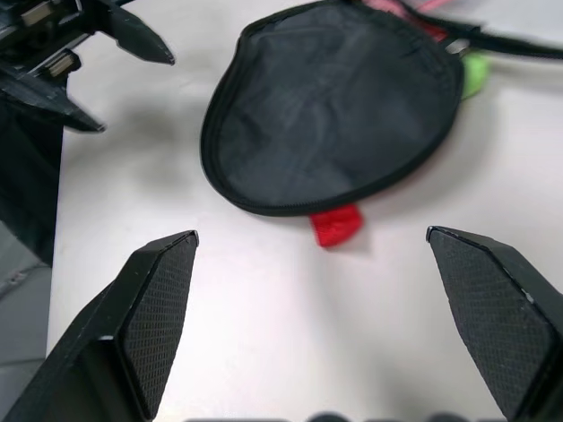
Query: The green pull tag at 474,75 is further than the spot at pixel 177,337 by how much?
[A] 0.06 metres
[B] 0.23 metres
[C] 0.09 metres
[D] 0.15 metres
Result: D
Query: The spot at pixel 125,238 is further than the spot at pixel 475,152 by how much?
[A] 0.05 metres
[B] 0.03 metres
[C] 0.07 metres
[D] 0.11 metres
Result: B
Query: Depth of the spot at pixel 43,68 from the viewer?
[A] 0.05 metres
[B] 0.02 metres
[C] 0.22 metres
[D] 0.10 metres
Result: C
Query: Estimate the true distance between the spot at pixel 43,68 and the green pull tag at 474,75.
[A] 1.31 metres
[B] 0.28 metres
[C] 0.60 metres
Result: B
